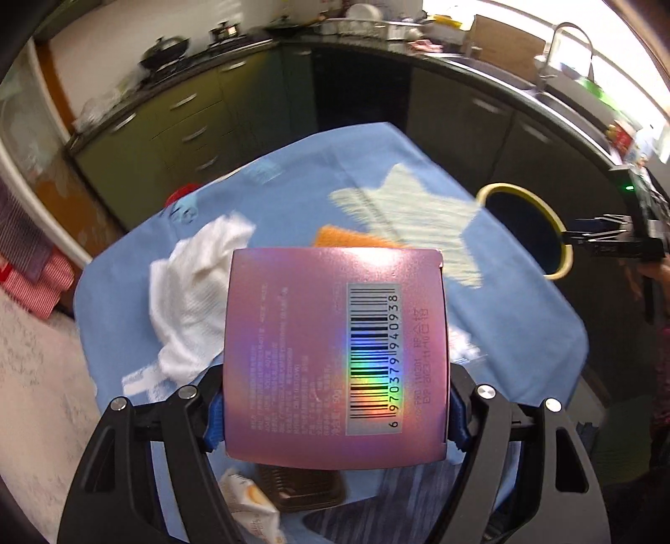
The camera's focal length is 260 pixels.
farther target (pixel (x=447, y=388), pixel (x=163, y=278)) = pixel (x=163, y=278)
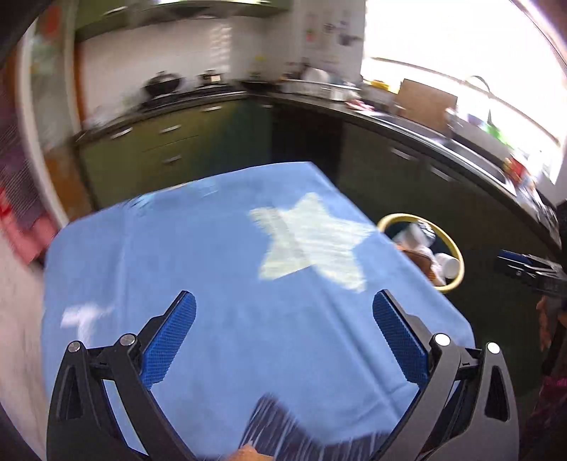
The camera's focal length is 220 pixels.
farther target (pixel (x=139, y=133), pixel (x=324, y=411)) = pixel (x=139, y=133)
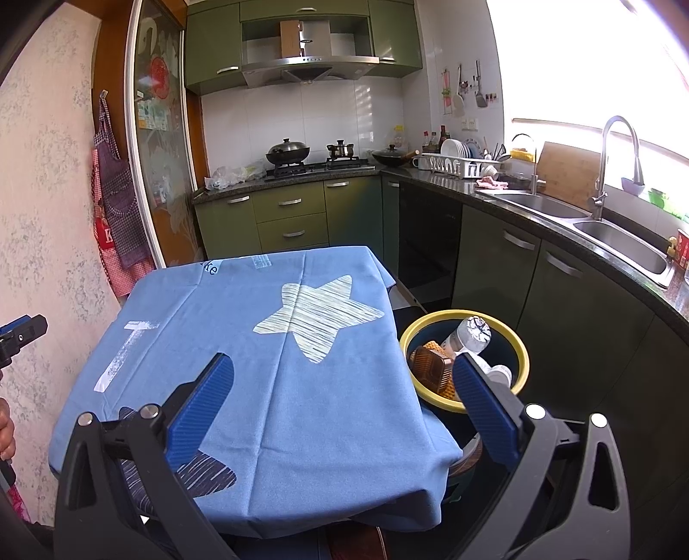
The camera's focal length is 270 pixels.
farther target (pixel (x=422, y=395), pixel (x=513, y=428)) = pixel (x=422, y=395)
